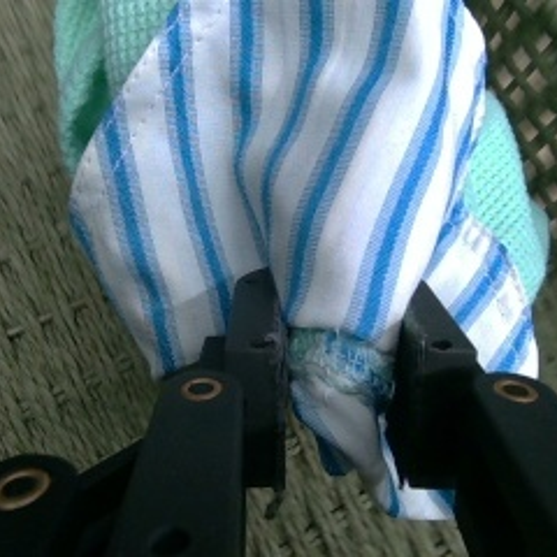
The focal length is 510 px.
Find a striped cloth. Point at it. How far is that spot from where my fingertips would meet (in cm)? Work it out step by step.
Where the fingertips would meet: at (326, 312), depth ≈ 11.4 cm
Striped cloth: at (277, 156), depth ≈ 8.8 cm
Forward = object depth - fingertip depth = 8.8 - 11.4 = -2.6 cm
Right of the fingertips ≈ -1.1 cm
Down from the fingertips ≈ -2.9 cm
Total distance = √(forward² + right² + down²) = √((-2.6)² + (-1.1)² + (-2.9)²) = 4.0 cm
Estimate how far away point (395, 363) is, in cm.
8.7
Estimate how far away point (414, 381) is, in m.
0.077
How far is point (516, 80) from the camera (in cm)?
18.0
